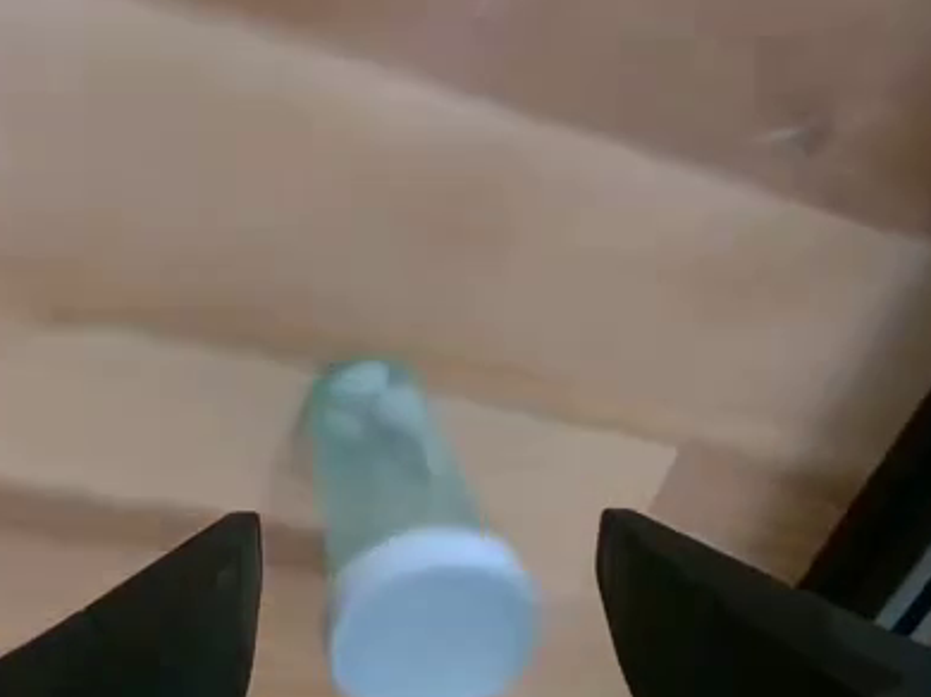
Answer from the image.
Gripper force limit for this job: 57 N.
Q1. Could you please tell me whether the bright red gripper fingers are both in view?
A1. Both are in view, but they are black.

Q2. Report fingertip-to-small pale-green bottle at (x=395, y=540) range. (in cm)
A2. 1.7

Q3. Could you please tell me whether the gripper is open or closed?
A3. The gripper is open, with its two fingers apart.

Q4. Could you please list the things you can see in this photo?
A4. I can see a translucent green bottle with a pale lid, a wooden surface, two gripper fingers and a dark object at the right edge.

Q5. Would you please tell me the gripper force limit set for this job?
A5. 57 N

